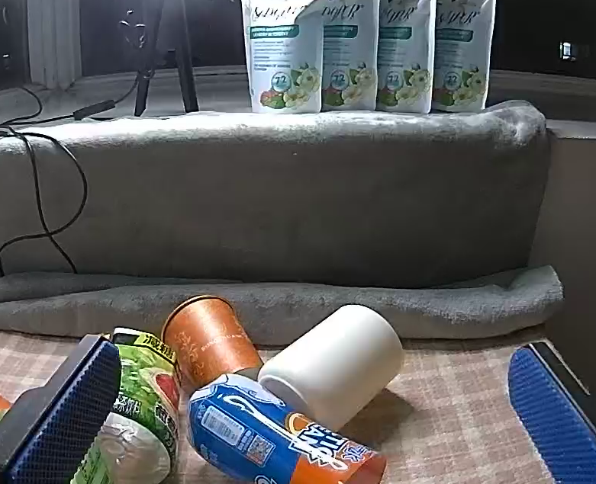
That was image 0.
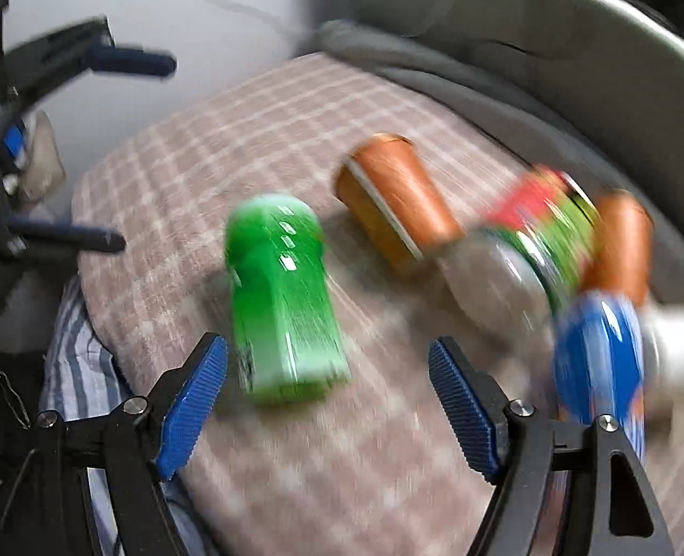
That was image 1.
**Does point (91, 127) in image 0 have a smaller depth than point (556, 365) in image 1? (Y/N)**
N

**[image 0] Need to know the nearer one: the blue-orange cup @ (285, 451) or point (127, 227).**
the blue-orange cup @ (285, 451)

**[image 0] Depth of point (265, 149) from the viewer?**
40.9 centimeters

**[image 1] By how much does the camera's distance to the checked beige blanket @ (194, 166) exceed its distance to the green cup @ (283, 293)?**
13.7 centimeters

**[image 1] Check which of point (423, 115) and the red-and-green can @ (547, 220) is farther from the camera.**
point (423, 115)

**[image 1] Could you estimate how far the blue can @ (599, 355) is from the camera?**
13.8 centimeters

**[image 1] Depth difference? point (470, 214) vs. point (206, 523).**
11.0 centimeters

